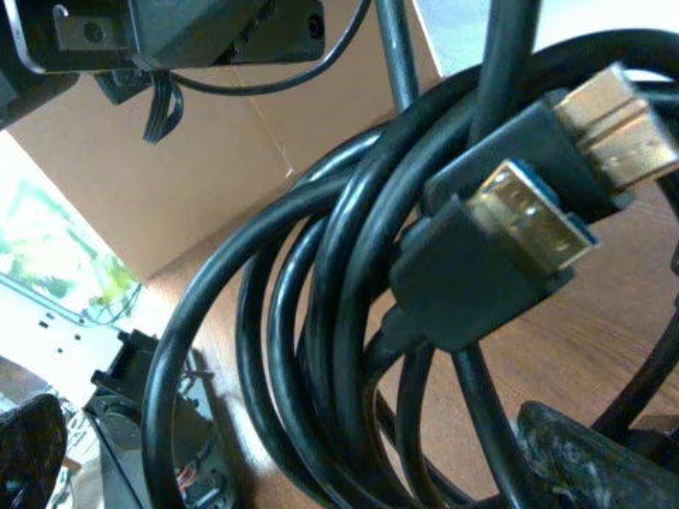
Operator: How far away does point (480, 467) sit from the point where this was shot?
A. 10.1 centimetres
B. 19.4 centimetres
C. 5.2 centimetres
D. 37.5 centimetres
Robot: D
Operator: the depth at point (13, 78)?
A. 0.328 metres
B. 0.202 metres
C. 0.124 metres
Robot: B
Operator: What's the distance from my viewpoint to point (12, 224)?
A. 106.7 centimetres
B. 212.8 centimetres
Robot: B
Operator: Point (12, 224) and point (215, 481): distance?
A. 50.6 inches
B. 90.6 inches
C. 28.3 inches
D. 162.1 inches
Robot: B
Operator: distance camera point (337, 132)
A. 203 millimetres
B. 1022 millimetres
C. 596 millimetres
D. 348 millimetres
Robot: B
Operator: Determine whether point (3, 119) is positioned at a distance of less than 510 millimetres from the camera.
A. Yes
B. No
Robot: A
